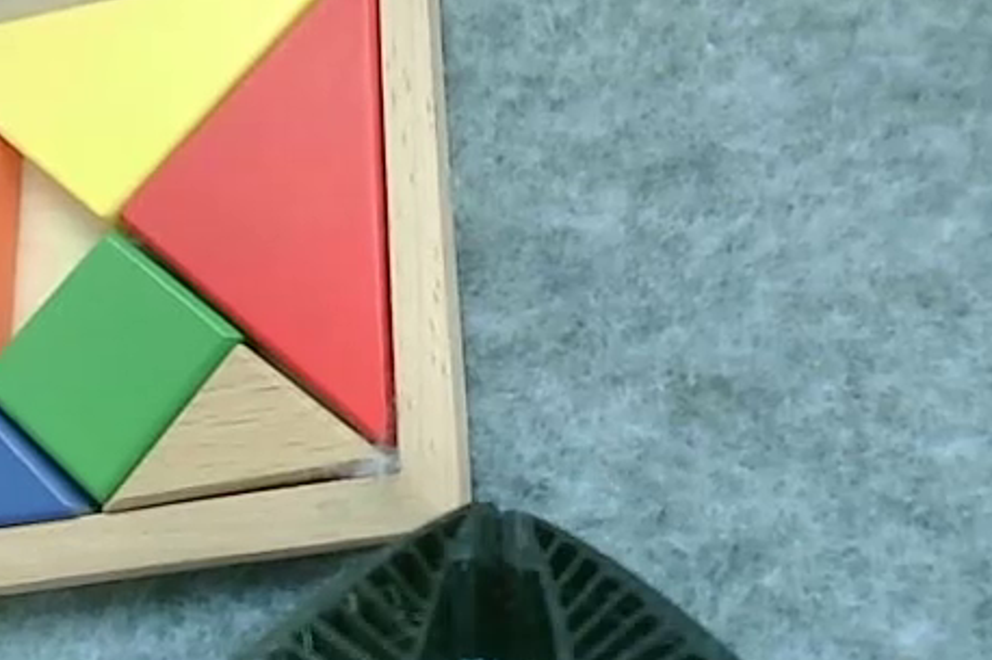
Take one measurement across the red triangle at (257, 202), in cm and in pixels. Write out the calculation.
True size ≈ 4.6 cm
Edge pixels: (126, 208), (383, 197)
Apparent size = √((383 − 126)² + (208 − 197)²) = 257 px
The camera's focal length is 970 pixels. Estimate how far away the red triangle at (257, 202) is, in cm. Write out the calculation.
Depth = focal length × true size / apparent size = 970 × 4.6 / 257 = 17.4 cm
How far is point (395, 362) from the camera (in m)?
0.152
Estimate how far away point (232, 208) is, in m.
0.165
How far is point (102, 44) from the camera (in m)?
0.181
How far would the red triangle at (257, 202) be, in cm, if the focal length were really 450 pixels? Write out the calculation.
Depth = focal length × true size / apparent size = 450 × 4.6 / 257 = 8.1 cm
